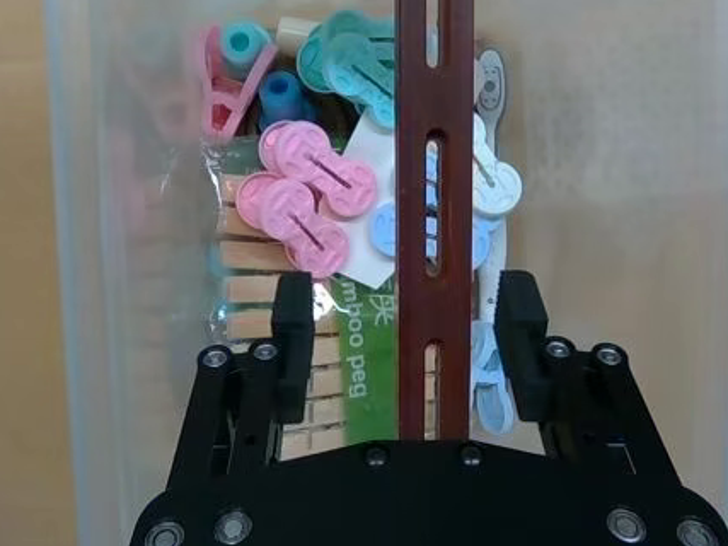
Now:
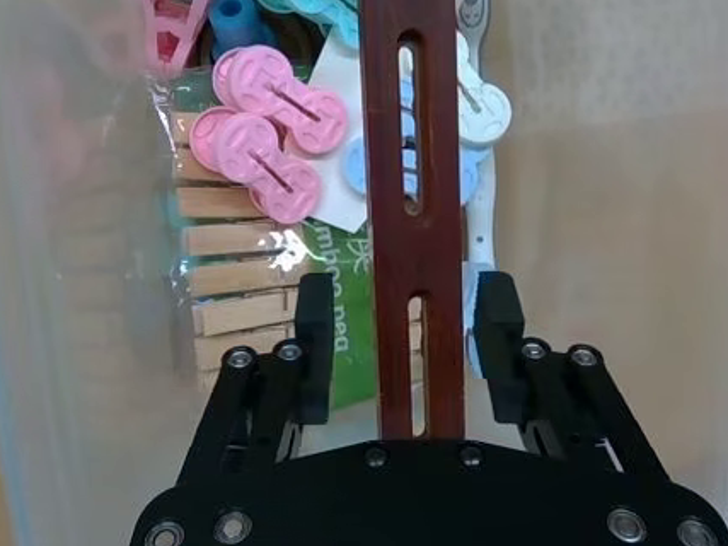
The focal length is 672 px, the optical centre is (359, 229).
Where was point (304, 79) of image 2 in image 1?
[339, 151]
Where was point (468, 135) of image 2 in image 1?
[482, 206]
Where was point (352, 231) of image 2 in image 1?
[374, 287]
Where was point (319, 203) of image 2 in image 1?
[347, 261]
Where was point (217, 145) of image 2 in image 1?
[261, 206]
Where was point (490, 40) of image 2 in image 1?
[505, 122]
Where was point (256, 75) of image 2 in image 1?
[299, 146]
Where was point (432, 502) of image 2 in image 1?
on the gripper
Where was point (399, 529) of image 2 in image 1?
on the gripper
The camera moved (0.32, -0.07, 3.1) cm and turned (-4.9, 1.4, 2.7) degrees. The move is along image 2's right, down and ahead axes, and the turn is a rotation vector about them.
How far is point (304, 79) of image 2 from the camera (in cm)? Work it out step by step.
Same point in image 1: (339, 151)
Lens distortion: small
Corrected for the turn = (339, 151) rotated by (4.9, -1.4, -2.7) degrees = (317, 93)
Shift in y = 93 - 79 = 14 px
Pixels from centre = 93 - 229 = -136 px
Depth = (focal length * move down - pixels from centre * move ahead) / shift = (672 * (-0.07) - (-136) * 3.1) / 14 = (-47.04 - (-421.6)) / 14 = 374.56 / 14 = 26.8 cm
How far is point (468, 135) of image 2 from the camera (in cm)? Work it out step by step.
Same point in image 1: (482, 206)
Lens distortion: small
Corrected for the turn = (482, 206) rotated by (4.9, -1.4, -2.7) degrees = (463, 143)
Shift in y = 143 - 135 = 8 px, too small to triangulate
Estimated depth ≈ 26.2 cm
